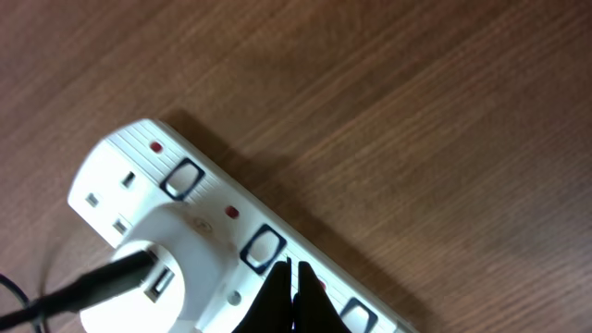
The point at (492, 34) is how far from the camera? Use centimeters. 14.9
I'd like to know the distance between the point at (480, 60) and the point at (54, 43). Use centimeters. 26.2
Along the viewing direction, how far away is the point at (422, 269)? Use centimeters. 15.3
